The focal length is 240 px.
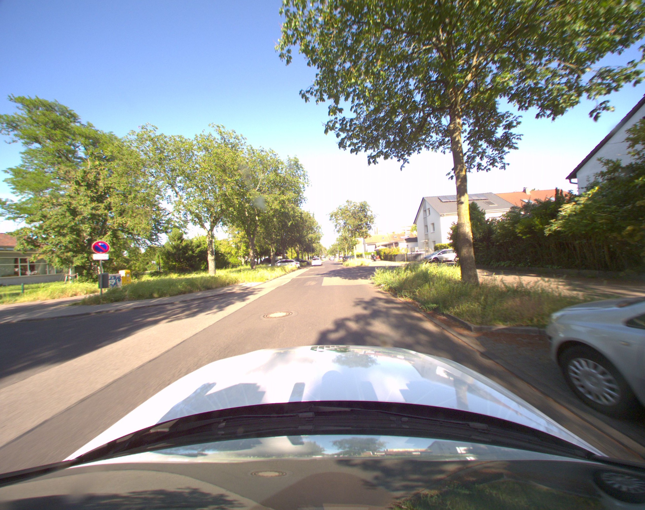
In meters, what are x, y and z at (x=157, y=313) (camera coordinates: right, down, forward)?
(-5.53, 1.93, 7.87)

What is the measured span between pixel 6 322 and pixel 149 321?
6.81 m

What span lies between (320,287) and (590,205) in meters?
10.4

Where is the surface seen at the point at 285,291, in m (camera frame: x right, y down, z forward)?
(-1.93, 1.72, 11.17)

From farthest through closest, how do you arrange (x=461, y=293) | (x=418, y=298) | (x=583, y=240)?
(x=583, y=240), (x=418, y=298), (x=461, y=293)

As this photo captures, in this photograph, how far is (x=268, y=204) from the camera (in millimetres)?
23309

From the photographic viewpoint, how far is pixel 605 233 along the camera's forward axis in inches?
308

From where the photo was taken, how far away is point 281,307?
739 centimetres

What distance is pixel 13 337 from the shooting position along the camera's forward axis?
5.98m

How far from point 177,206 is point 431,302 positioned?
11.4 m

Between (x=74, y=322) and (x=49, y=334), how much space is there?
1692 millimetres

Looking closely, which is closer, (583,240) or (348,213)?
(583,240)

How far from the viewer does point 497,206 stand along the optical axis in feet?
114

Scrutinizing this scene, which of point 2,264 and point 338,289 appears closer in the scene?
point 338,289

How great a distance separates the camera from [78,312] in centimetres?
925

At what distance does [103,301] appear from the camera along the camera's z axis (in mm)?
10639

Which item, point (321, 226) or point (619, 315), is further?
point (321, 226)

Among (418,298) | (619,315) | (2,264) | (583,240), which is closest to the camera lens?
(619,315)

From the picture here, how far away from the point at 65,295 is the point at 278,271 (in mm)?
13943

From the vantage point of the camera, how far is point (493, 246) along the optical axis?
1405 centimetres

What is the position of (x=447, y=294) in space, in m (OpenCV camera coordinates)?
(3.13, 1.06, 6.29)

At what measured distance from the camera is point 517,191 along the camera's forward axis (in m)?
39.3

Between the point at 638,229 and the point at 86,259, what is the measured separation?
27756 mm
